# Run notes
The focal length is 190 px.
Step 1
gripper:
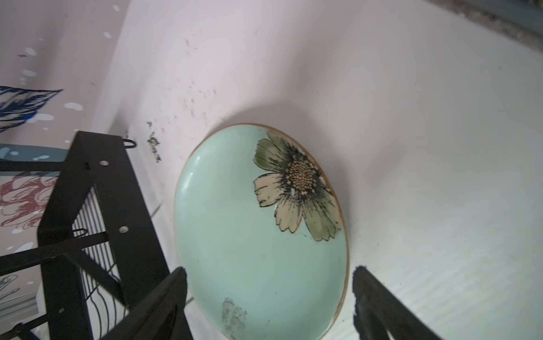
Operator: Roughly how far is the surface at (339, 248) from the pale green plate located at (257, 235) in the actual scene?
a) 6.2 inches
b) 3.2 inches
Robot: b
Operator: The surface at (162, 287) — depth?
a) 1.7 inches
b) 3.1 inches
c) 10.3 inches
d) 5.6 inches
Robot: b
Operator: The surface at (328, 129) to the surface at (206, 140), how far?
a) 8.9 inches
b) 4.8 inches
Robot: b
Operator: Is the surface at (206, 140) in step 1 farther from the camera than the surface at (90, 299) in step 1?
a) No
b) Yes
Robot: a
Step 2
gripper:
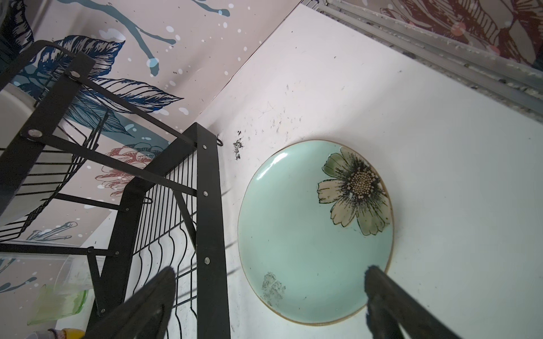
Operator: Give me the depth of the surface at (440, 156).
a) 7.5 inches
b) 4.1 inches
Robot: a
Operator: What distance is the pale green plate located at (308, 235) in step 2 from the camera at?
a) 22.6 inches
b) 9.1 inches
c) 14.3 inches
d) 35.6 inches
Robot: b
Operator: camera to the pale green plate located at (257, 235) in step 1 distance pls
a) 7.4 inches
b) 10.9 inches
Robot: a
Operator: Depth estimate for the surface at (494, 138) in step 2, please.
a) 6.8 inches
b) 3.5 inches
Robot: a
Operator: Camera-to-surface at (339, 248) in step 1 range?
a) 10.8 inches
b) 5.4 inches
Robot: b
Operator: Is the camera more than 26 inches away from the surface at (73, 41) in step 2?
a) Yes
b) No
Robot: b
